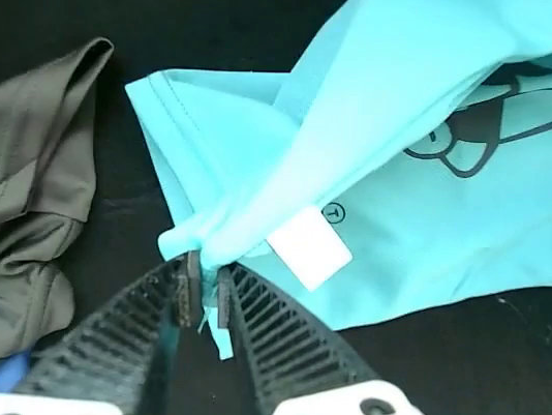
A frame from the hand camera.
- Depth check: which is nearer the camera, pixel 510,289 or the crumpled grey-brown shirt at pixel 9,199?
= crumpled grey-brown shirt at pixel 9,199
- Which sits closer to the camera, pixel 545,395 or pixel 546,181, in this frame?
= pixel 546,181
- Does pixel 234,283 appear closer to the camera than pixel 10,134 in this picture? True or false?
= true
